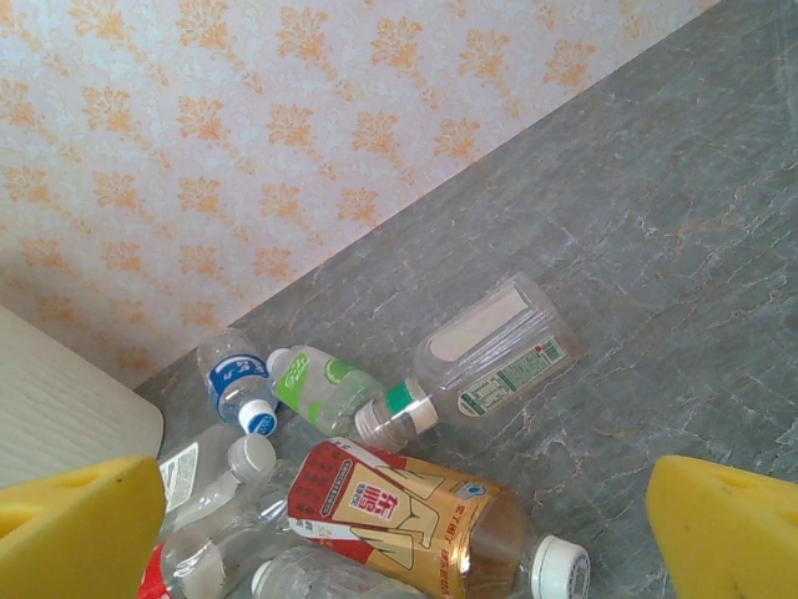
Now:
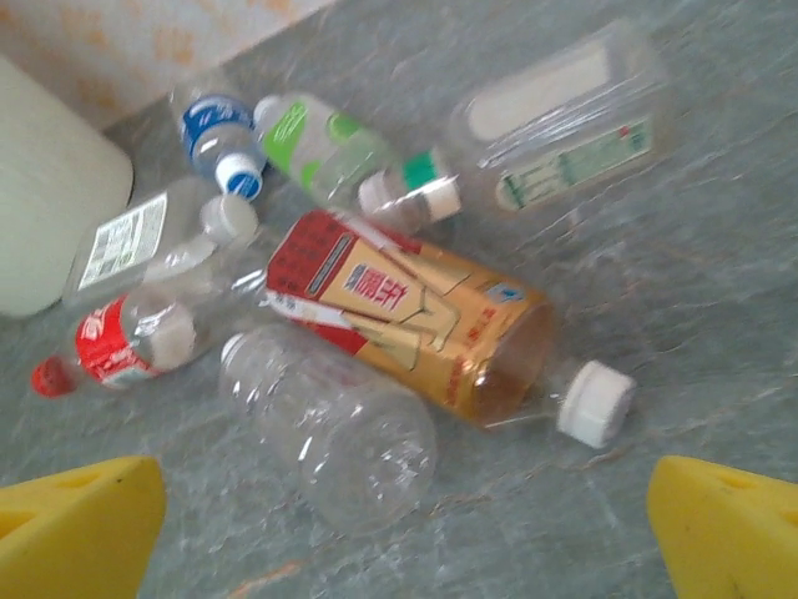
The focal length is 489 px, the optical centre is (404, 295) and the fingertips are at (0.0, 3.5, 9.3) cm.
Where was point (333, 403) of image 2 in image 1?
out of view
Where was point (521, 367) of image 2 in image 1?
[498, 551]
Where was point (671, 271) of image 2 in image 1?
[604, 447]
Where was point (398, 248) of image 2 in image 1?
[387, 467]
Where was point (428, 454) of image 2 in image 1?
out of view
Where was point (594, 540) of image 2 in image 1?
out of view
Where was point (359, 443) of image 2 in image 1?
out of view
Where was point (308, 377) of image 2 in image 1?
[328, 590]
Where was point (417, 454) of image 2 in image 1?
out of view
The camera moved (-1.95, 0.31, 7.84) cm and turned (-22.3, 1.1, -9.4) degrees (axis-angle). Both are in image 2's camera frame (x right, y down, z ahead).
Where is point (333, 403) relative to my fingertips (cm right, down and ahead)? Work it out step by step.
Same point in image 1: out of view, so can't triangulate
Depth by eye ~ 19.4 cm
Right of the camera = (x - centre x) * depth / focal length = (333 - 404) * 19.4 / 489 = -2.8 cm
Down from the camera = (y - centre y) * depth / focal length = (403 - 295) * 19.4 / 489 = 4.3 cm
Offset = (right, down, depth) - fingertips = (-2.8, 4.3, 19.4) - (0.0, 3.5, 9.3) = (-2.8, 0.8, 10.1) cm
Is that point where the fingertips would close? no
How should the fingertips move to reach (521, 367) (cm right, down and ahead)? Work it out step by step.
Same point in image 1: (498, 551)
Lens distortion: small
Corrected for the turn = (498, 551) rotated by (22.3, -1.1, 9.4) degrees = (455, 350)
Disparity in x = 455 - 521 = -66 px
Pixels from centre = 455 - 404 = 51 px
Depth = (focal length * move right - pixels from centre * move ahead) / disparity = (489 * (-1.95) - 51 * 7.84) / (-66) = (-953.55 - 399.84) / (-66) = -1353.39 / (-66) = 20.5 cm
Right of the camera = (x - centre x) * depth / focal length = (521 - 404) * 20.5 / 489 = 4.9 cm
Down from the camera = (y - centre y) * depth / focal length = (367 - 295) * 20.5 / 489 = 3.0 cm
Offset = (right, down, depth) - fingertips = (4.9, 3.0, 20.5) - (0.0, 3.5, 9.3) = (4.9, -0.5, 11.2) cm
Is that point where the fingertips would close? no
